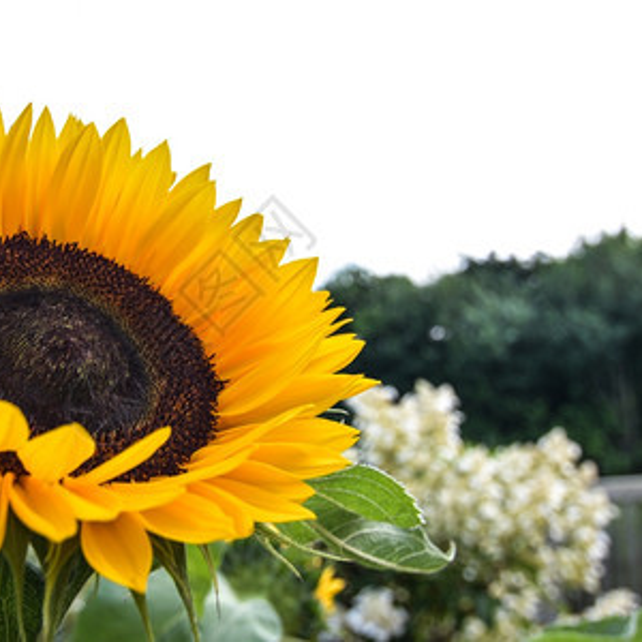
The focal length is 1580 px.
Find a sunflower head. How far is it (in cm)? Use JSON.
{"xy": [73, 337], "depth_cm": 50.7}
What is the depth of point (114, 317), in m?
0.522
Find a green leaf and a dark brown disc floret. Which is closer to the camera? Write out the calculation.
Green leaf: at (362, 542), depth ≈ 45.4 cm
Dark brown disc floret: at (73, 345), depth ≈ 50.2 cm
Depths: 45.4 < 50.2
Closer to the camera: green leaf
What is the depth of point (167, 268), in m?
0.515
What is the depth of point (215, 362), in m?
0.508
